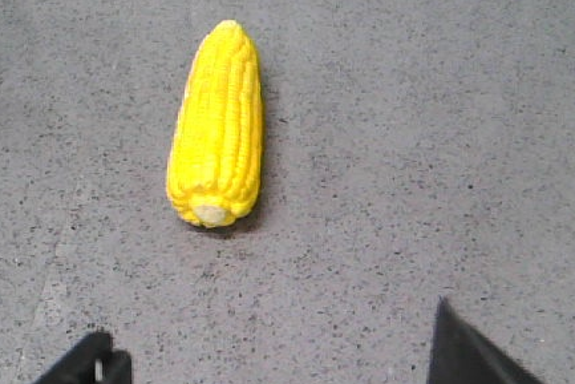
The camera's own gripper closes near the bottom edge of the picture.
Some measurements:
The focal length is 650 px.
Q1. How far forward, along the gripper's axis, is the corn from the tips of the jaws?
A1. 240 mm

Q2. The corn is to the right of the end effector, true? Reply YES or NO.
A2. NO

